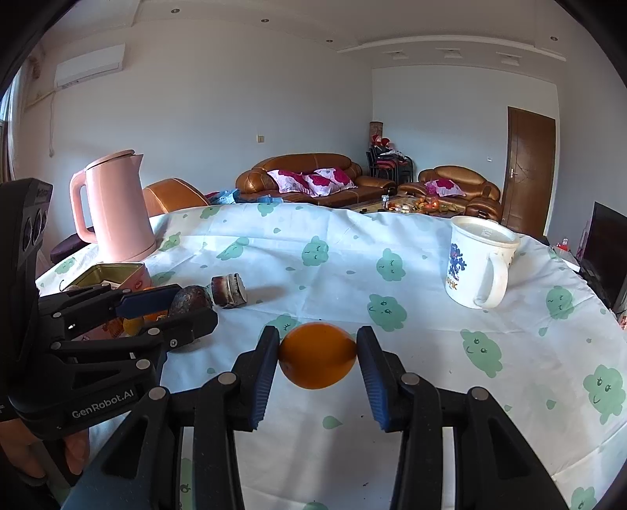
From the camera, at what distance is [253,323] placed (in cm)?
24.7

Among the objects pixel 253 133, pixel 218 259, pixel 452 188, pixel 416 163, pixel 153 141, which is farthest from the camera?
pixel 416 163

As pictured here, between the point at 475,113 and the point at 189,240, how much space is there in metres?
4.35

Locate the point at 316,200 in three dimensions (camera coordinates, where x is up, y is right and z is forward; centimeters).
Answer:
(71.1, -0.1, 239.3)

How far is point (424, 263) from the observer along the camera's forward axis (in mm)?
342

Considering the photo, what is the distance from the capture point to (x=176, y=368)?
0.604 feet

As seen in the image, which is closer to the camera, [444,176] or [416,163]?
[444,176]

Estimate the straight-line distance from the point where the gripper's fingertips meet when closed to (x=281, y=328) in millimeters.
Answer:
119

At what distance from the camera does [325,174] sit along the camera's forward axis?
2.88m

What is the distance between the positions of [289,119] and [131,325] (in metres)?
3.37

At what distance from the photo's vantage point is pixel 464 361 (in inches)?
7.30

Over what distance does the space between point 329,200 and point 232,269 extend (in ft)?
7.47

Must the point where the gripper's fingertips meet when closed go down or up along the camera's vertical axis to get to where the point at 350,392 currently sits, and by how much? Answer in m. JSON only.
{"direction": "down", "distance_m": 0.059}

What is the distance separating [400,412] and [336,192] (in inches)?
112.99

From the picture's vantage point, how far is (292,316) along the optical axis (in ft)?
0.84

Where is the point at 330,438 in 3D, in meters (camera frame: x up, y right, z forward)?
(-0.115, 0.010, 0.136)

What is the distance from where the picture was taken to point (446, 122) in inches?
120.34

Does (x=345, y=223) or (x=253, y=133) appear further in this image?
(x=253, y=133)

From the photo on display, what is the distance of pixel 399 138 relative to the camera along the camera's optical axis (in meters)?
3.77

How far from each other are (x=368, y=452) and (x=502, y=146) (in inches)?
170.06

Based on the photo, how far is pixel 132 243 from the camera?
0.38m

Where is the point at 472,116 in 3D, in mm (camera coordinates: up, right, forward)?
(2501, 2540, 2690)

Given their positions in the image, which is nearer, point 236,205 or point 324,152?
point 236,205

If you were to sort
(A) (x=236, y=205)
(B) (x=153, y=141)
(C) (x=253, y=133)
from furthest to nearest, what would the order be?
(C) (x=253, y=133), (B) (x=153, y=141), (A) (x=236, y=205)

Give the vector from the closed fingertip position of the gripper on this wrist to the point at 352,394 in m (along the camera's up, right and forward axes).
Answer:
(-0.060, 0.027, 0.040)

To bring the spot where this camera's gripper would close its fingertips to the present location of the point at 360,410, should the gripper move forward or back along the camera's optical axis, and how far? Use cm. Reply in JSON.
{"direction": "forward", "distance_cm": 2.6}

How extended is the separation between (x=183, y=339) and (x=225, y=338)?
0.11 m
